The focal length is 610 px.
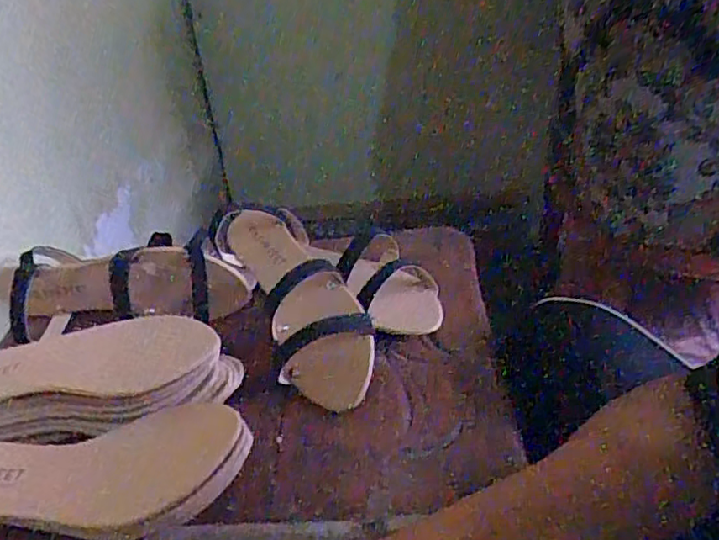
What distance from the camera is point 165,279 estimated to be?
52.5 centimetres

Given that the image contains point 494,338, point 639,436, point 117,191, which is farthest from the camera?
point 117,191

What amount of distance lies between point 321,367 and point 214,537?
154mm

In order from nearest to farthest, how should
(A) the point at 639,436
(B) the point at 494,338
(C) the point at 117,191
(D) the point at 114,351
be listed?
1. (A) the point at 639,436
2. (D) the point at 114,351
3. (B) the point at 494,338
4. (C) the point at 117,191

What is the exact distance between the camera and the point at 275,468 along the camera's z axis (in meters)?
0.42

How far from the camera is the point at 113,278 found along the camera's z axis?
0.52 metres

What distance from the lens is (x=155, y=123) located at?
790 mm

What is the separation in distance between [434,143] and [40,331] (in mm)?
399

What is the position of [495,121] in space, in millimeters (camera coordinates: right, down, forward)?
(104, -113, 462)

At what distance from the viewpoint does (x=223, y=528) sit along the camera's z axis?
1.222ft

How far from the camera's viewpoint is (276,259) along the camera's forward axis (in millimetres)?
567

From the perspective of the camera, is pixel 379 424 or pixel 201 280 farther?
pixel 201 280

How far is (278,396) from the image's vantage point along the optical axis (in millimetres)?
470

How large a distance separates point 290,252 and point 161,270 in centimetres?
11.4

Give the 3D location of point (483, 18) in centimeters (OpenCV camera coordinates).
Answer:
(7.1, -14.5, 34.9)

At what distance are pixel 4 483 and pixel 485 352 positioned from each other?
0.35 m

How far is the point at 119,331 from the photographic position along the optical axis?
455 millimetres

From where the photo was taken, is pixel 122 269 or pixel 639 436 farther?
pixel 122 269

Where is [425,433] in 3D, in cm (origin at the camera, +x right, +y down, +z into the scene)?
(4.8, 12.0, 44.6)

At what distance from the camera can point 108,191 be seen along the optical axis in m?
0.84

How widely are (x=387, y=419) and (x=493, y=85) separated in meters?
0.25

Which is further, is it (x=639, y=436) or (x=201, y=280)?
(x=201, y=280)

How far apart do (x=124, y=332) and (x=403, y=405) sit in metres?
0.22
